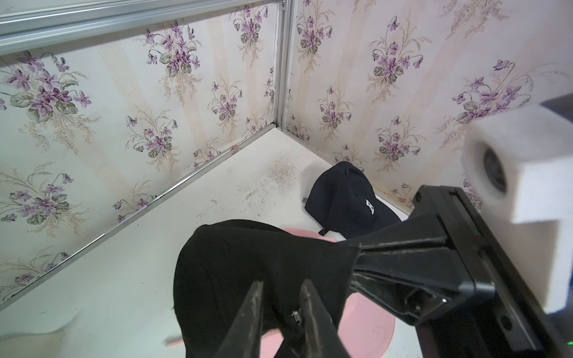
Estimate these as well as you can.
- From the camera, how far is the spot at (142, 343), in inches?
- It's roughly 14.5 inches from the lens.
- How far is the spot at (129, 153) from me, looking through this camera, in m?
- About 0.473 meters.
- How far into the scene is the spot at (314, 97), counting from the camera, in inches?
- It's roughly 26.9 inches from the lens.
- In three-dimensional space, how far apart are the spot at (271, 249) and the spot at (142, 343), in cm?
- Approximately 41.8 centimeters.
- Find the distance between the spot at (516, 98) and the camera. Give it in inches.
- The camera is 15.2 inches from the spot at (516, 98).
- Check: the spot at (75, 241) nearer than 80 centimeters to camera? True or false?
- true
